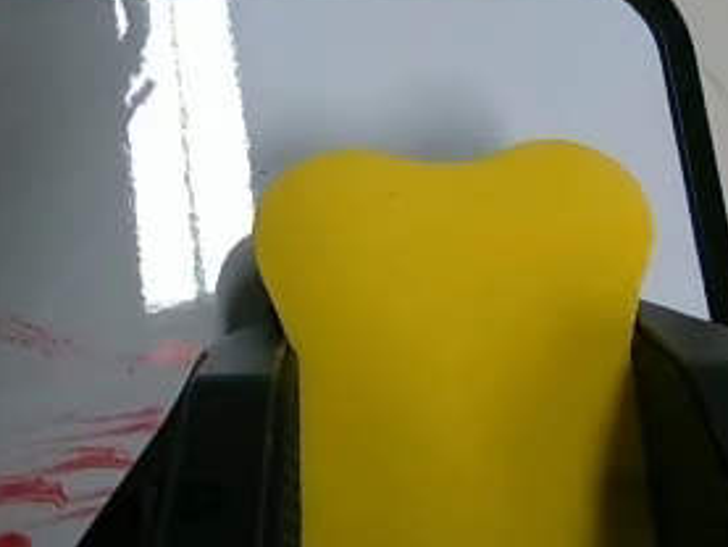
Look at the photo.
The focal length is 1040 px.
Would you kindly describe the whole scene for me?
A dark gripper holds a yellow, bone-shaped object over a glossy white board with a black edge. Red smears mark the board at the lower left, and a bright reflection shines at the upper left.
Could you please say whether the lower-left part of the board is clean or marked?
Marked with red smears
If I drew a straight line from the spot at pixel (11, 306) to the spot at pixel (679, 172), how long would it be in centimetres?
Around 7.4cm, point to point.
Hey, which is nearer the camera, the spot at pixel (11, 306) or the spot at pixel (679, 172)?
The spot at pixel (11, 306) is the nearer one.
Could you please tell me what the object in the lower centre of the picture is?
It appears to be a yellow eraser with a rounded, two-lobed end.
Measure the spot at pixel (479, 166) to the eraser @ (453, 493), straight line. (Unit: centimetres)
3.0cm
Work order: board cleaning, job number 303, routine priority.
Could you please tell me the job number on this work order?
Job number 303
